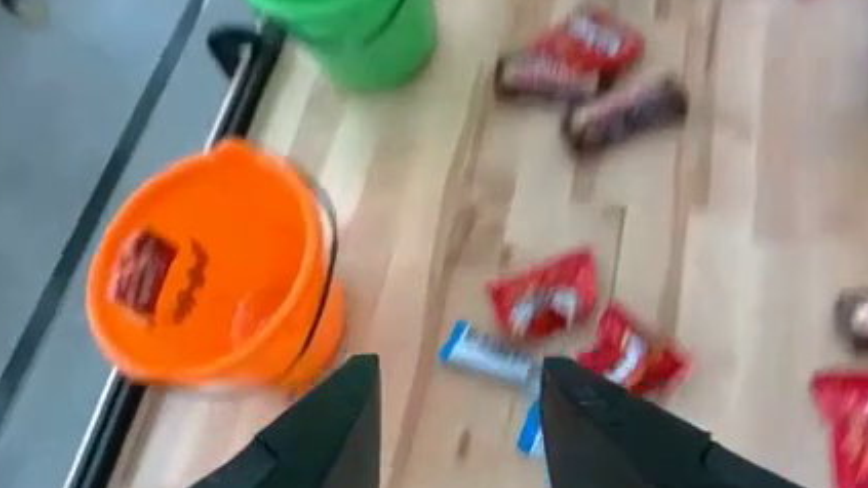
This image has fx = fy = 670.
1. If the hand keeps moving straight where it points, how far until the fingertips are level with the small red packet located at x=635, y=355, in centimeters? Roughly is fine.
It's 29 cm.
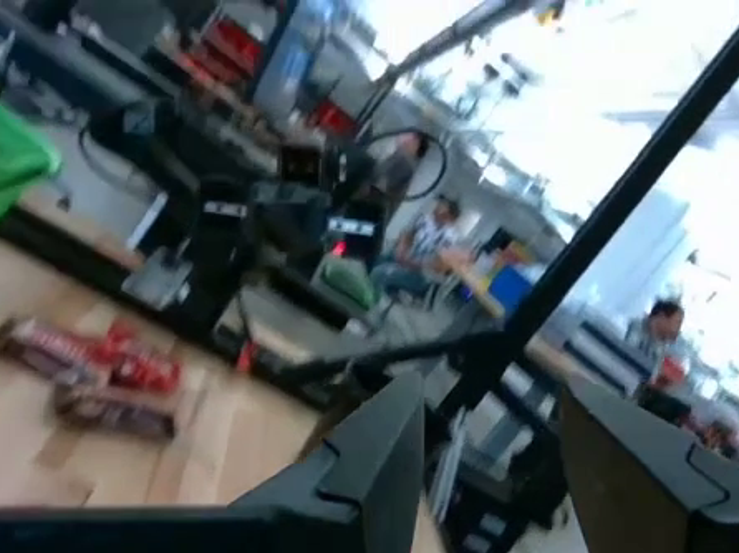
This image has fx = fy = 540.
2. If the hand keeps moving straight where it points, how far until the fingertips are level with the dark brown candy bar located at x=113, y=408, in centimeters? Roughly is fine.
It's 27 cm.
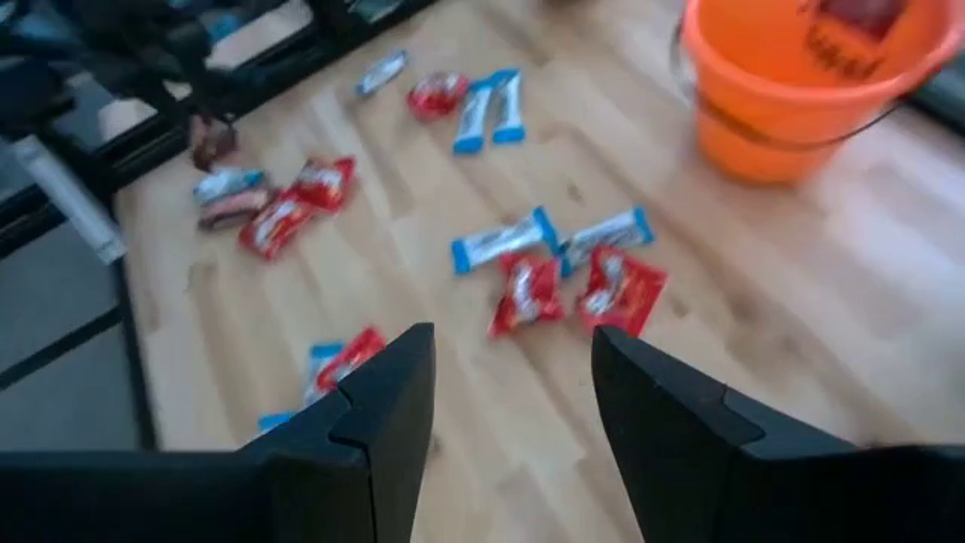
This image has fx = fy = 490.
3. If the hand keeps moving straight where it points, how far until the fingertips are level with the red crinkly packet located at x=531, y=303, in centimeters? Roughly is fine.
It's 27 cm.
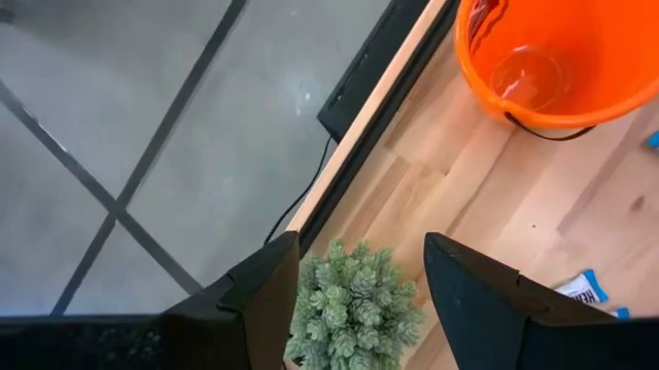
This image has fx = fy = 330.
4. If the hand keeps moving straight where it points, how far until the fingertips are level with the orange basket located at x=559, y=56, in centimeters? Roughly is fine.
It's 30 cm.
